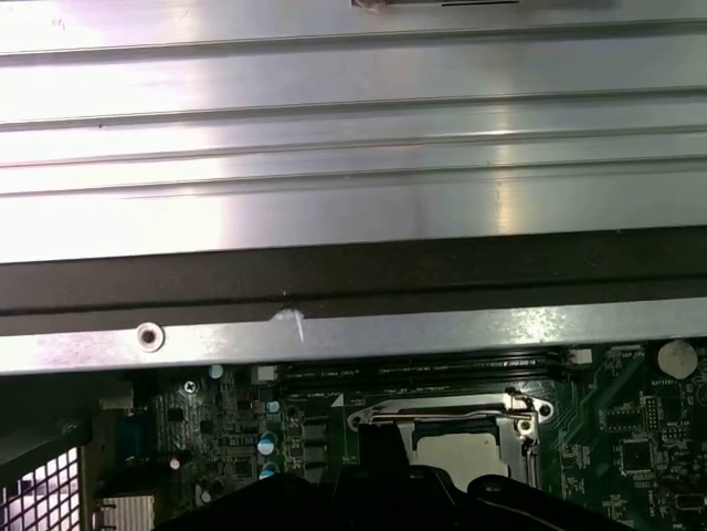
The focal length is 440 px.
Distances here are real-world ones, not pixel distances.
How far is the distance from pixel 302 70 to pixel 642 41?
19.8 cm

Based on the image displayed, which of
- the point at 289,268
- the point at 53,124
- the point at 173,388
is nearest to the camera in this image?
the point at 289,268

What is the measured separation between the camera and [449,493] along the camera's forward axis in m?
0.103

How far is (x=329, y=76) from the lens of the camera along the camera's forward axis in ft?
0.818

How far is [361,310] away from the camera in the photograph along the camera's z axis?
7.2cm

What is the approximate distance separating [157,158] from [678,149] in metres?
0.301

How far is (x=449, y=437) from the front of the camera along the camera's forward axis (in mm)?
209

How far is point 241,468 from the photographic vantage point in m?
0.215

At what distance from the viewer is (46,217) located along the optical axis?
0.249 meters

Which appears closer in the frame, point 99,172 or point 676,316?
point 676,316

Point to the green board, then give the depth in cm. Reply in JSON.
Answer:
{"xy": [619, 441], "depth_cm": 21.8}

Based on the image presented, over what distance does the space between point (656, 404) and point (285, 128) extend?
0.245 m

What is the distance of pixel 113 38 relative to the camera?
0.248 m

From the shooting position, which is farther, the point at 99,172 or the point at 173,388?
the point at 99,172

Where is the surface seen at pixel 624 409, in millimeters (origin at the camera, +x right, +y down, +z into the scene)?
(137, 70, 219)

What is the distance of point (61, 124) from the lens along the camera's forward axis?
24.8cm

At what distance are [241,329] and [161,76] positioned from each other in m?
0.233

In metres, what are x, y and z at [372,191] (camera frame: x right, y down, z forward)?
(0.011, -0.045, 0.252)
